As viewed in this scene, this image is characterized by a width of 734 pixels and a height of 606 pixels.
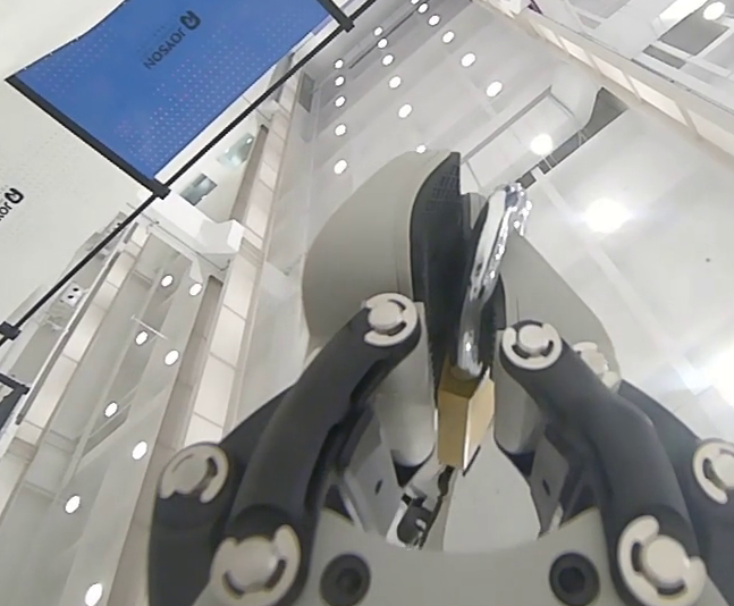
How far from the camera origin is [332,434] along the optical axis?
0.088 m

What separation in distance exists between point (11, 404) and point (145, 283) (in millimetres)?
6209

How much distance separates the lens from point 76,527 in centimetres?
653.8

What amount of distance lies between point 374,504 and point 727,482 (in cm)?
5.5

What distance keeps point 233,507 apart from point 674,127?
6.925 metres

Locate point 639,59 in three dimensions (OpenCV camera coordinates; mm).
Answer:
(3337, -2983, 5907)

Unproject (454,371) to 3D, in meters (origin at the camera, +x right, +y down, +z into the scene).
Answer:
(0.020, 0.015, 0.126)

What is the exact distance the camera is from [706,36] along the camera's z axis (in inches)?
213.90

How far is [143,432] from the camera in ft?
22.048

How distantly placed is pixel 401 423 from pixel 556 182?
7.015 metres

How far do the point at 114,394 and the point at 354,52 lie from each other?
5974mm

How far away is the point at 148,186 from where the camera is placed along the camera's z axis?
11.440 ft

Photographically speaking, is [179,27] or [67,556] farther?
[67,556]

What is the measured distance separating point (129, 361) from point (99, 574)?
2.331m

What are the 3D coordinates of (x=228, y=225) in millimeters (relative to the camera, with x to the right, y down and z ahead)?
(-1829, -1049, 7623)

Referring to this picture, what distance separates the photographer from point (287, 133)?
9017 millimetres

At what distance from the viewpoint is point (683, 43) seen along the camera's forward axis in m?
5.617

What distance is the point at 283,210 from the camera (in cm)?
845.1

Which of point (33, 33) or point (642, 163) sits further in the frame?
point (642, 163)

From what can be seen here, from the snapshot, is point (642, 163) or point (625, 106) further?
point (625, 106)

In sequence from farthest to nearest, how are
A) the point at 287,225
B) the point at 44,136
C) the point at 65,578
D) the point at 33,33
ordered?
the point at 287,225
the point at 65,578
the point at 44,136
the point at 33,33

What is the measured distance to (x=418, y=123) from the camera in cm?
788.6

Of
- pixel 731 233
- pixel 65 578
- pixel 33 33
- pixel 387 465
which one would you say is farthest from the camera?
pixel 65 578
